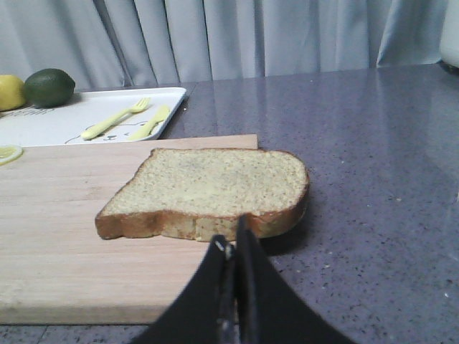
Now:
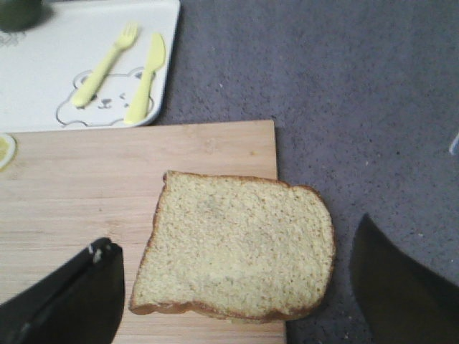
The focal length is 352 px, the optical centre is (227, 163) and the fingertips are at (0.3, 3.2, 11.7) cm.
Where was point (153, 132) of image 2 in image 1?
[148, 143]
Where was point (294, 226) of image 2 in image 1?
[270, 170]
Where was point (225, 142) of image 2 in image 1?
[212, 145]
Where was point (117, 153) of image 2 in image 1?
[112, 153]
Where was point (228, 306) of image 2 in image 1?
[198, 211]
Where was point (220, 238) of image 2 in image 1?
[197, 177]
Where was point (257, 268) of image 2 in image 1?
[231, 191]
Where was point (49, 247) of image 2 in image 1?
[27, 203]
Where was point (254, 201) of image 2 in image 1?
[233, 159]
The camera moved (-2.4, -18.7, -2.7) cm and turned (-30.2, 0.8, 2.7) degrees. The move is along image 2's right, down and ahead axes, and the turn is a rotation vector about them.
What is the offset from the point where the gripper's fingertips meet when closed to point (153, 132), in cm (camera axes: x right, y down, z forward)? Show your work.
Match in image 1: (148, 143)
Lens distortion: small
Corrected for the turn = (148, 143) rotated by (30.2, -0.8, -2.7) degrees = (121, -65)
Disparity in y = -65 − 132 = -197 px
Pixels from centre = -65 − 163 = -228 px
Depth = (focal length × move down − pixels from centre × move ahead) / disparity = (352 × (-18.7) − (-228) × (-2.7)) / (-197) = (-6582.4 − 615.6) / (-197) = -7198 / (-197) = 36.5 cm
Right of the camera = (x − centre x) × depth / focal length = (153 − 227) × 36.5 / 352 = -7.7 cm
Down from the camera = (y − centre y) × depth / focal length = (132 − 163) × 36.5 / 352 = -3.2 cm
Offset = (right, down, depth) − fingertips = (-7.7, -3.2, 36.5) − (0.3, 3.2, 11.7) = (-8.0, -6.4, 24.8) cm
Between the fingers? no
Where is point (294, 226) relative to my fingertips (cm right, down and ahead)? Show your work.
Match in image 1: (270, 170)
Lens distortion: small
Corrected for the turn = (270, 170) rotated by (30.2, -0.8, -2.7) degrees = (266, -35)
Disparity in y = -35 − 226 = -261 px
Pixels from centre = -35 − 163 = -198 px
Depth = (focal length × move down − pixels from centre × move ahead) / disparity = (352 × (-18.7) − (-198) × (-2.7)) / (-261) = (-6582.4 − 534.6) / (-261) = -7117 / (-261) = 27.3 cm
Right of the camera = (x − centre x) × depth / focal length = (294 − 227) × 27.3 / 352 = 5.2 cm
Down from the camera = (y − centre y) × depth / focal length = (226 − 163) × 27.3 / 352 = 4.9 cm
Offset = (right, down, depth) − fingertips = (5.2, 4.9, 27.3) − (0.3, 3.2, 11.7) = (4.9, 1.7, 15.6) cm
Between the fingers? no
